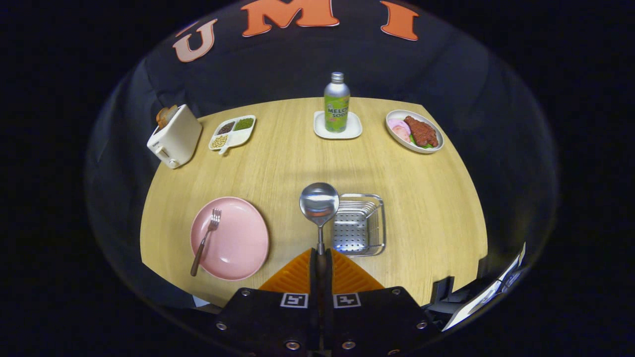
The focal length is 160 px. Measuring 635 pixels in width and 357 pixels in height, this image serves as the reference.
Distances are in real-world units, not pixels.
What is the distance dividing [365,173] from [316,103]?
1.237ft

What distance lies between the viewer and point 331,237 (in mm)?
297

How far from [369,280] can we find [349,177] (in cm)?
29.8

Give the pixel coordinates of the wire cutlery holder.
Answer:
(358, 224)

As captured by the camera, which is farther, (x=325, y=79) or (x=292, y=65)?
(x=325, y=79)

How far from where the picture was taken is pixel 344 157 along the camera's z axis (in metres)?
0.397

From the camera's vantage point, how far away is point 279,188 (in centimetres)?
36.2

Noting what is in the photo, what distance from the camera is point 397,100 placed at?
62.3 centimetres

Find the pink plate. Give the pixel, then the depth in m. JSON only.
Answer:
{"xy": [238, 243], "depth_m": 0.292}

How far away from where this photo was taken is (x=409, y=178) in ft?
1.177

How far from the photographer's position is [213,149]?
0.421 metres

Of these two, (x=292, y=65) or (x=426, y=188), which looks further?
(x=292, y=65)

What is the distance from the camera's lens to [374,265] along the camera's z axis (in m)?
0.266

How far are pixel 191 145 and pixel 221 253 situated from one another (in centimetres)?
42.9

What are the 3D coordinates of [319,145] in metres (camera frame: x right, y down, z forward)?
(-0.006, -0.121, 0.423)

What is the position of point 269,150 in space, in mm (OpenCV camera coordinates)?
(-145, -108, 424)

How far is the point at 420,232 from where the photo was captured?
291 millimetres

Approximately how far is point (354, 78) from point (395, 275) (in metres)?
0.768

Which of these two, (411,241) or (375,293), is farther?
(411,241)
